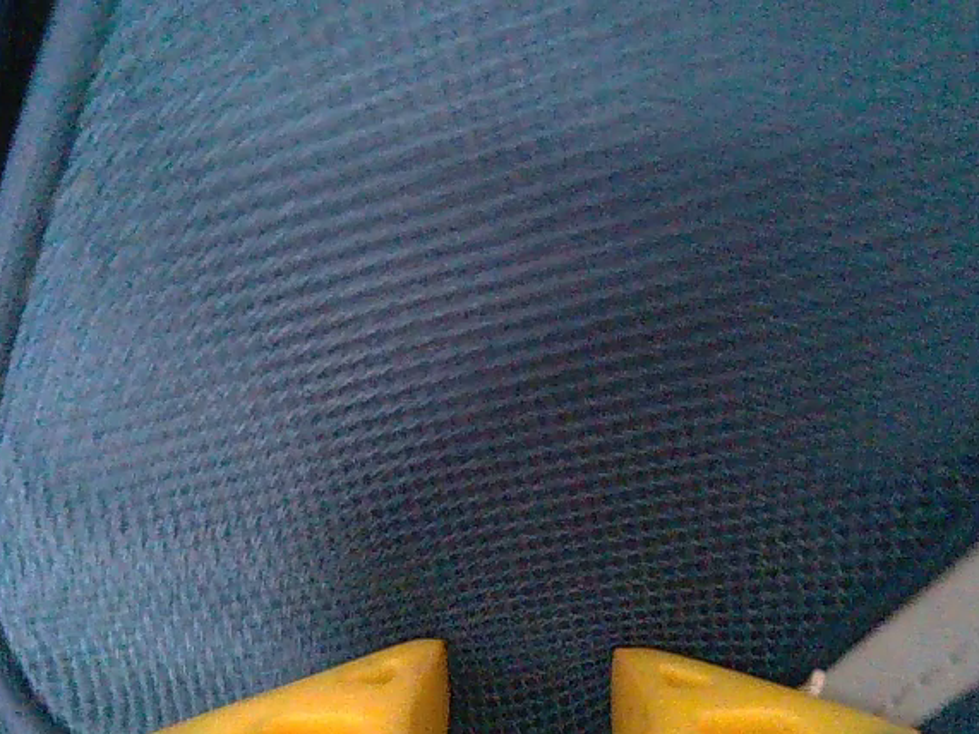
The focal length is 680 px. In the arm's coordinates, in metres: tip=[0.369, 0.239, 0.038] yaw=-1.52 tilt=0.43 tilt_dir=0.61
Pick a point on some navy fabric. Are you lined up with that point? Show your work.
Navy fabric: at (542, 335)
Where the gripper would land: (534, 673)
Offset right in the image ≈ 0.003 m
Offset up in the image ≈ 0.047 m
Image right, in the arm's axes = (cos(yaw), sin(yaw)) = (cos(-1.52), sin(-1.52)) = (0.051, -0.999)
Image up, in the arm's axes = (-sin(yaw), cos(yaw)) = (0.999, 0.051)
Move = offset right · image right + offset up · image up = 0.003 · (0.051, -0.999) + 0.047 · (0.999, 0.051) = (0.047, -0.001) m
Goal = tip + move = (0.369, 0.239) + (0.047, -0.001) = (0.416, 0.238) m
Distance to move = √(0.047² + (-0.001)²) = 0.047 m
Lined up (within 0.02 m)? 0.047 ≥ 0.02, so no
